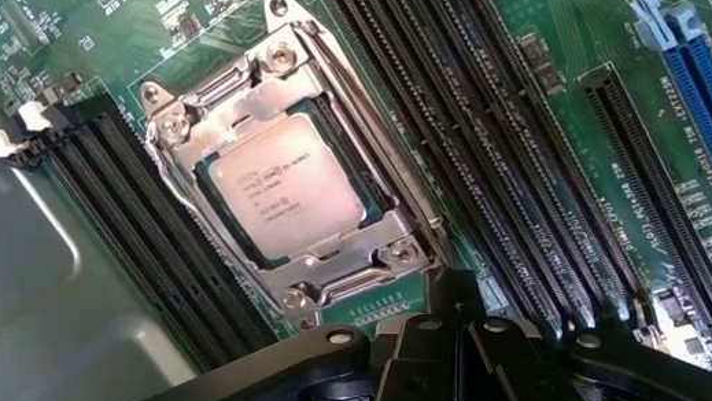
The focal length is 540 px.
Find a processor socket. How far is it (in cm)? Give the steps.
Pixel: (279, 153)
Endpoints: (224, 68), (361, 291)
Apparent size = √((361 - 224)² + (291 - 68)²) = 262 px
Physical size ≈ 8.3 cm
Distance = focal length × physical size / apparent size = 540 × 8.3 / 262 = 17.1 cm
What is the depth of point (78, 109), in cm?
17.0
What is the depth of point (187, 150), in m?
0.173
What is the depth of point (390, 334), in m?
0.115
